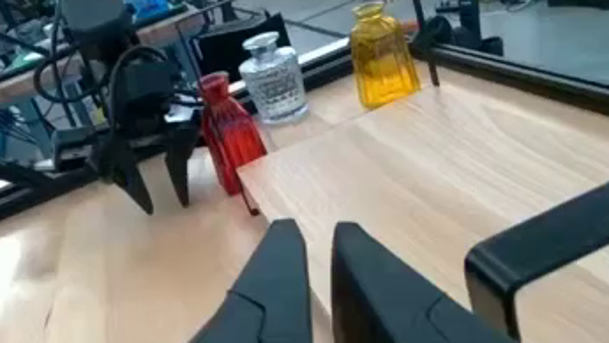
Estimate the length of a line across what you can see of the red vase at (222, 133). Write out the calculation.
Physical size ≈ 5.1 cm
Edges: (205, 139), (253, 123)
Size in the image = √((253 - 205)² + (139 - 123)²) = 51 px
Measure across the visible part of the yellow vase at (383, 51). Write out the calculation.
Physical size ≈ 5.7 cm
Edges: (353, 60), (406, 45)
Size in the image = √((406 - 353)² + (60 - 45)²) = 55 px
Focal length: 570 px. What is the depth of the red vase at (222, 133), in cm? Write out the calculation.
Distance from the camera = focal length × physical size / size in the image = 570 × 5.1 / 51 = 57.0 cm
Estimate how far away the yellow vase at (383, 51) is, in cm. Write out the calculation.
Distance from the camera = focal length × physical size / size in the image = 570 × 5.7 / 55 = 59.1 cm
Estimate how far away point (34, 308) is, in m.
0.484
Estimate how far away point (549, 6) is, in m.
3.007
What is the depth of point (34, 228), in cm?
63.9
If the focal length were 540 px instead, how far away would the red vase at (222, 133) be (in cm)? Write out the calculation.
Distance from the camera = focal length × physical size / size in the image = 540 × 5.1 / 51 = 54.0 cm
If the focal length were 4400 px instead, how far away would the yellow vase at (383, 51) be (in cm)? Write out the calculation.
Distance from the camera = focal length × physical size / size in the image = 4400 × 5.7 / 55 = 456.0 cm
